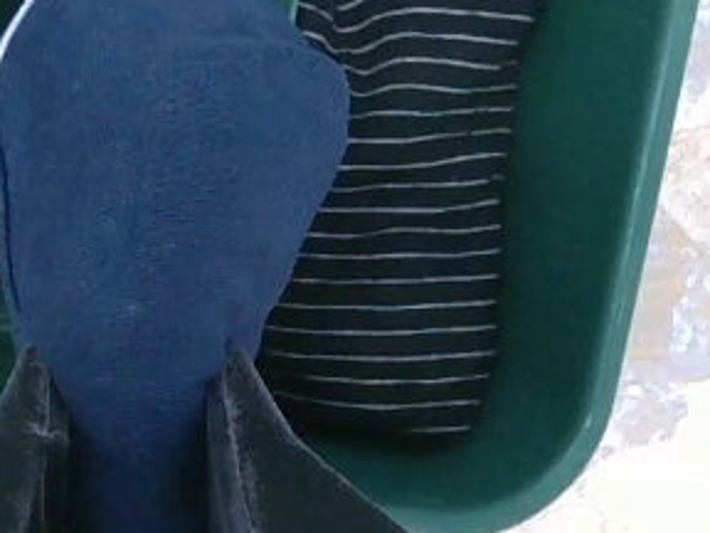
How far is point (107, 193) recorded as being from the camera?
13.9 cm

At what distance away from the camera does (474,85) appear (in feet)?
0.702

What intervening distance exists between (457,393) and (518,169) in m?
0.048

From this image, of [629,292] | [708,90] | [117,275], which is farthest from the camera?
[708,90]

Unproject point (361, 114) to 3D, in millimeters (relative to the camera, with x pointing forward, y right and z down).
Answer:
(204, 0, -28)

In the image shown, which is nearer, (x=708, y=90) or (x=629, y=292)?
(x=629, y=292)

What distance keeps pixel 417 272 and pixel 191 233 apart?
0.265 ft

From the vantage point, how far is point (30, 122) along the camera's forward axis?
0.478ft

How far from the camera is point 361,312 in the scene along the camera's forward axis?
0.209 meters

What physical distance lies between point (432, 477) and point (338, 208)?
0.053m

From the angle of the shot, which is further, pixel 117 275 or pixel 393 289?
pixel 393 289

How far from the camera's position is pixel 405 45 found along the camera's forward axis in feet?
0.678

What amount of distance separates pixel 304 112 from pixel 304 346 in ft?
0.222

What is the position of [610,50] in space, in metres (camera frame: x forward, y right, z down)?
(0.207, 0.045, -0.039)

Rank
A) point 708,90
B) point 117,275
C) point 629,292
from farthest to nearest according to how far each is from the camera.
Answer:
point 708,90 > point 629,292 > point 117,275

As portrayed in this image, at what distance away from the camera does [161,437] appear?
0.119m

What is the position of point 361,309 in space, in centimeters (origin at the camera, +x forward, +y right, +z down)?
(20.9, 0.0, 0.8)

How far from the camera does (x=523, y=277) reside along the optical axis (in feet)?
0.734

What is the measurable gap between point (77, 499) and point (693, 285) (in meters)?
0.229

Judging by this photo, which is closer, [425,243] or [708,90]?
[425,243]

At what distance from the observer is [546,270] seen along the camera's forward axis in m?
0.218

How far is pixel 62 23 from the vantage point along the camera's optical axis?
0.149 m
